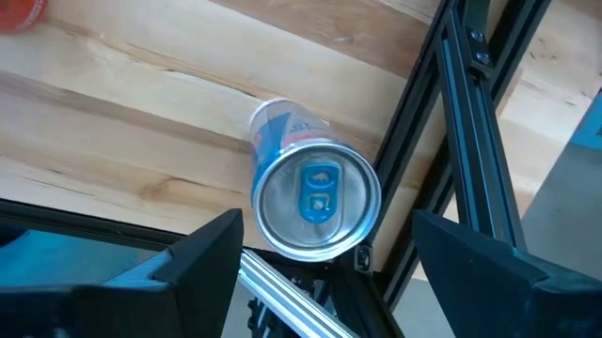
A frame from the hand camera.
Question: Looking at the front of a transparency of this image, is the red can located at (22, 18) on the right or left of the slim blue-and-silver can located at (316, 187)?
(A) right
(B) left
Answer: (B) left

Question: Suppose the red can located at (22, 18) was accidentally set down in the slim blue-and-silver can located at (316, 187)'s spot. To return it, should it go left or right in this view?
(A) left
(B) right
Answer: (A) left

Question: If the camera focused exactly on the slim blue-and-silver can located at (316, 187), would the red can located at (22, 18) be blurred because it lies in front of the focus or behind the focus?
(A) behind the focus
(B) in front of the focus
Answer: (A) behind the focus

Question: If a background remover erased everything farther away than the nearer of the slim blue-and-silver can located at (316, 187) and the red can located at (22, 18), would the slim blue-and-silver can located at (316, 187) survive?
(A) yes
(B) no
Answer: (A) yes

Question: Reading the photo row by row from the bottom, which of the red can located at (22, 18) or the slim blue-and-silver can located at (316, 187) would you reach first?
(A) the red can
(B) the slim blue-and-silver can
Answer: (B) the slim blue-and-silver can

